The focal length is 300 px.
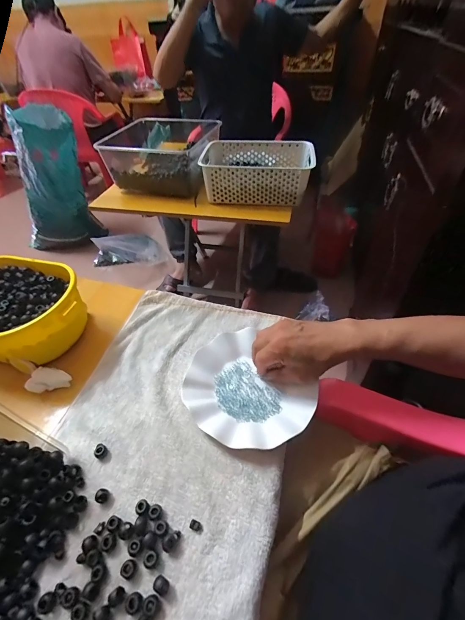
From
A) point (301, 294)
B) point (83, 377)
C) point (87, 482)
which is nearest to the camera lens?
point (87, 482)

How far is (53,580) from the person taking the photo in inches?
11.90

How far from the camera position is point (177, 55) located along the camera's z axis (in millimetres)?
1213

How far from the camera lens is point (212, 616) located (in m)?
0.282

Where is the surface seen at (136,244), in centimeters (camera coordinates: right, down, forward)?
(-45.4, -31.0, 141.0)

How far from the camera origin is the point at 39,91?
4.871 ft

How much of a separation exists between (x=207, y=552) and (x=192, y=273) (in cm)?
114.6

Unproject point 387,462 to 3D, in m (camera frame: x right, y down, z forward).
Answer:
(0.215, 0.210, 0.418)

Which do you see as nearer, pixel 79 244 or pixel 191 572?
pixel 191 572

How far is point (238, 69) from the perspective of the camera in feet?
3.932

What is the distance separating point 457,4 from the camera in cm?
48.4

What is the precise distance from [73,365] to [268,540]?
381 mm

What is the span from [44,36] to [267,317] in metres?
1.980

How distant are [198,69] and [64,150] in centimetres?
69.5

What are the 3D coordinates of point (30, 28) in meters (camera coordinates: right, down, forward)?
(-1.041, -1.452, 1.504)

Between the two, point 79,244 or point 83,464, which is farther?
point 79,244

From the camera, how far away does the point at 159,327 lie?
529mm

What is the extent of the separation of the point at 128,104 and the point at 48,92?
727 millimetres

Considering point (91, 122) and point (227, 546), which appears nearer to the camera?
point (227, 546)

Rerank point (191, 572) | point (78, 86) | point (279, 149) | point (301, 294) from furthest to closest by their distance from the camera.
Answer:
point (78, 86) > point (301, 294) > point (279, 149) > point (191, 572)

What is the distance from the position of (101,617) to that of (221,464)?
0.167 metres

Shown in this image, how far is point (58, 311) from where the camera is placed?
435mm

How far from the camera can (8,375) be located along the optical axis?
1.746 feet
